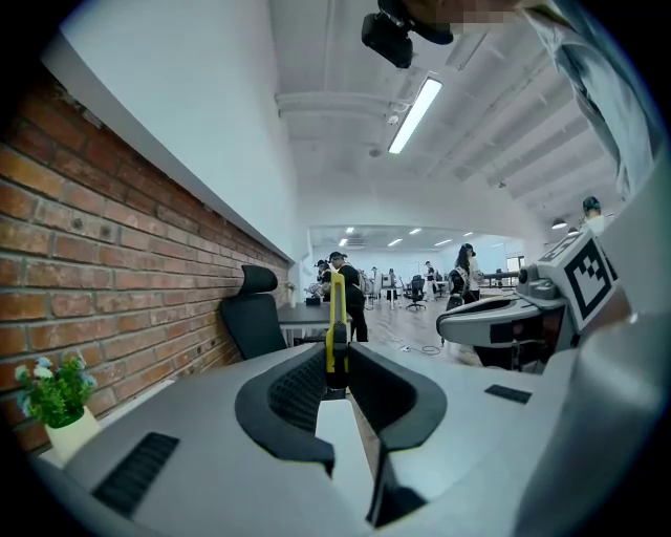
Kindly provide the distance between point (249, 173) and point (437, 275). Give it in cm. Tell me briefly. The segment joining point (249, 173) and point (437, 275) has a length of 578.2 cm.
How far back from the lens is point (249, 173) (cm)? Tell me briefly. The camera sees point (249, 173) at a depth of 82.6 cm.
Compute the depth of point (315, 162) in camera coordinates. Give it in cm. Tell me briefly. In camera coordinates, point (315, 162) has a depth of 262.9 cm.
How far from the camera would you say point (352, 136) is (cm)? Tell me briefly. The distance from the camera to point (352, 136) is 208.2 cm.
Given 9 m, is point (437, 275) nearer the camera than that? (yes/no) yes
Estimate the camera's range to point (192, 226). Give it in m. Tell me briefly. Point (192, 226) is at a depth of 0.546 m.
